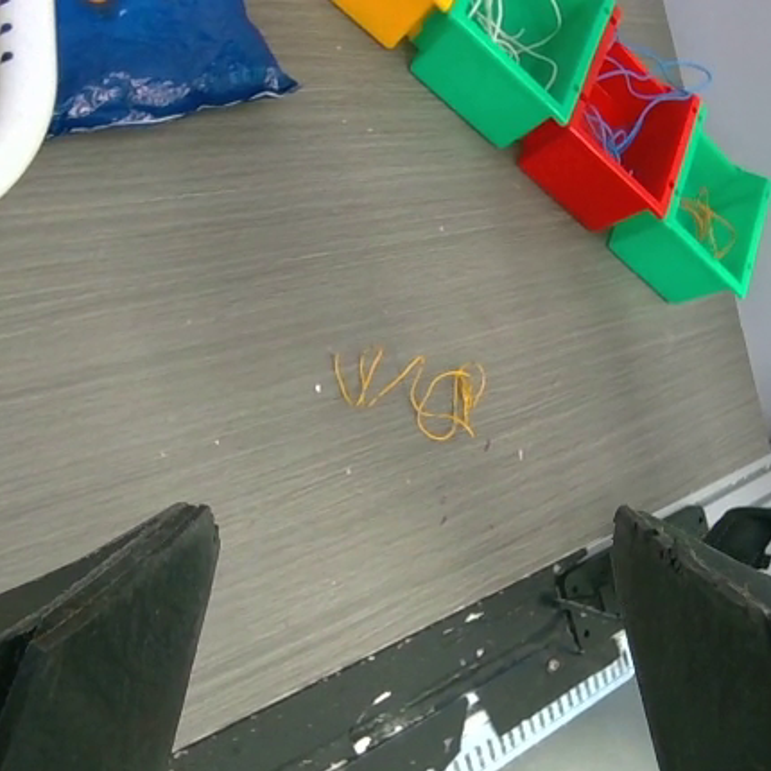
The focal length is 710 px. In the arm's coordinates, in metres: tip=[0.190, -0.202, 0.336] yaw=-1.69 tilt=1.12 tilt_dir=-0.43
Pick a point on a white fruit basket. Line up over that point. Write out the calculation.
White fruit basket: pixel (6, 103)
Spot straight below the gripper: (124, 533)
Gap right in the picture ≈ -0.080 m
Gap up in the picture ≈ 0.165 m
Picture right, in the arm's axes = (cos(yaw), sin(yaw)) = (cos(-1.69), sin(-1.69)) = (-0.119, -0.993)
Picture up, in the arm's axes = (-sin(yaw), cos(yaw)) = (0.993, -0.119)
Move = gap right * picture right + gap up * picture up = -0.080 * (-0.119, -0.993) + 0.165 * (0.993, -0.119) = (0.173, 0.060) m
Target = tip + move = (0.190, -0.202) + (0.173, 0.060) = (0.363, -0.142) m
Length of the move = sqrt(0.173^2 + 0.060^2) = 0.183 m
Lined up to begin with (within 0.02 m)? 0.183 >= 0.02, so no
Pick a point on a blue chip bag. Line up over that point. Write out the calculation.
Blue chip bag: pixel (142, 61)
Spot straight below the gripper: (124, 533)
Gap right in the picture ≈ -0.014 m (measured in the arm's xy plane; from this camera angle, the point appears right of the landing spot)
Gap up in the picture ≈ 0.278 m
Picture right, in the arm's axes = (cos(yaw), sin(yaw)) = (cos(-1.69), sin(-1.69)) = (-0.119, -0.993)
Picture up, in the arm's axes = (-sin(yaw), cos(yaw)) = (0.993, -0.119)
Move = gap right * picture right + gap up * picture up = -0.014 * (-0.119, -0.993) + 0.278 * (0.993, -0.119) = (0.278, -0.019) m
Target = tip + move = (0.190, -0.202) + (0.278, -0.019) = (0.468, -0.221) m
Length of the move = sqrt(0.278^2 + (-0.019)^2) = 0.279 m
Lined up to begin with (within 0.02 m)? 0.279 >= 0.02, so no
